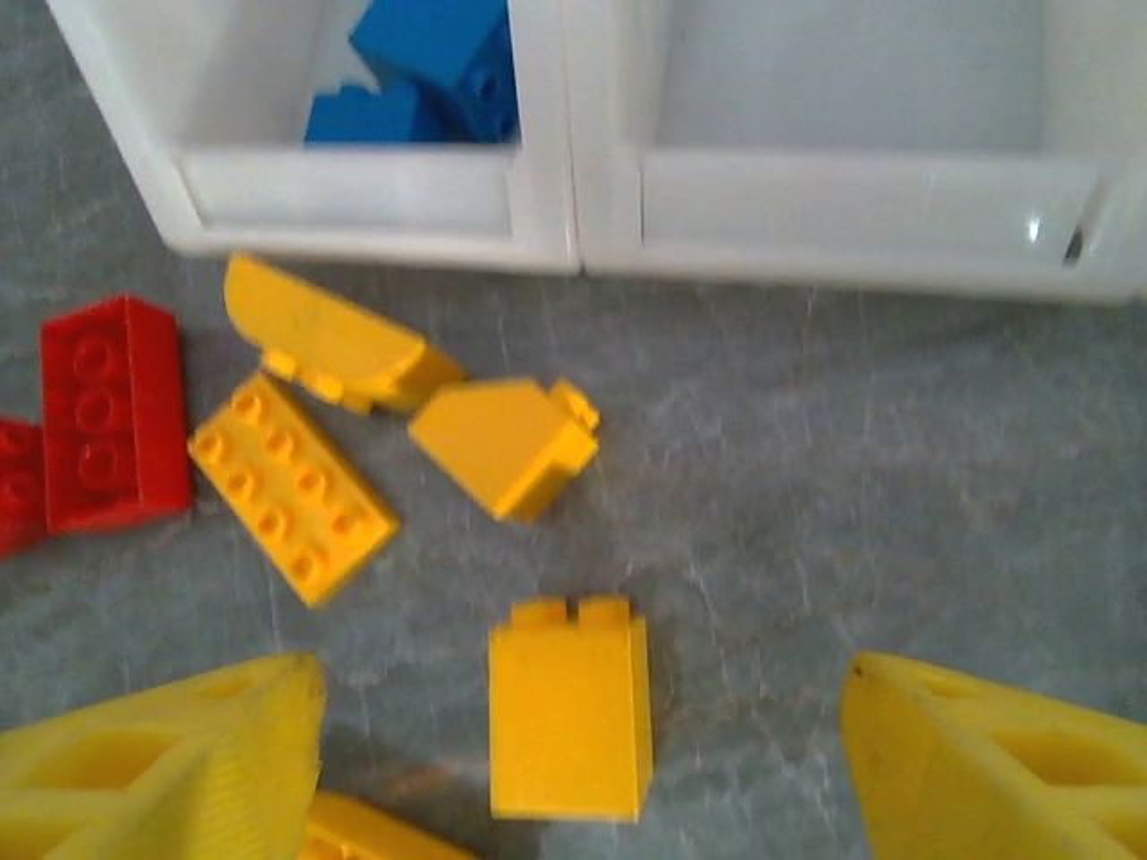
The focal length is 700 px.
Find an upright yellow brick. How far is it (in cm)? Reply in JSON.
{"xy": [570, 708], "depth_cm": 14.8}
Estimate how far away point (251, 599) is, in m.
0.20
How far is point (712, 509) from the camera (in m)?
0.18
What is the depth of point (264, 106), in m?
0.21
